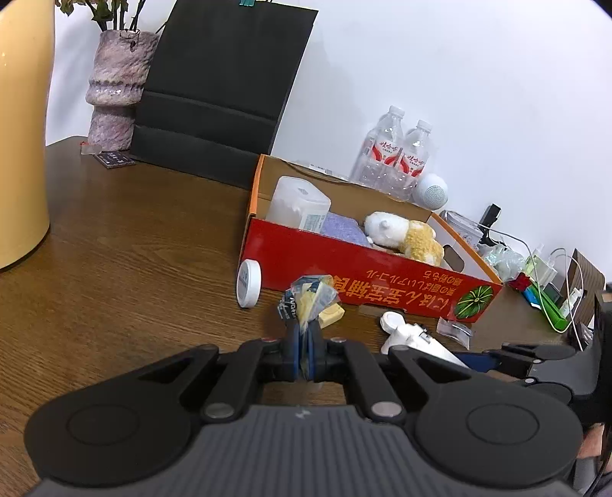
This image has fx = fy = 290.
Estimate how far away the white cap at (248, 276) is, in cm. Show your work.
Physical span ~ 3.9 cm
Endpoints: (247, 307), (250, 259)
Span in pixels = sqrt((250 - 247)**2 + (307 - 259)**2) = 48 px
Distance from the camera = focal length * physical span / span in pixels = 290 * 3.9 / 48 = 23.6 cm
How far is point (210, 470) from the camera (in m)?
0.039
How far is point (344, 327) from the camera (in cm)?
25.8
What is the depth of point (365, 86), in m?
0.483
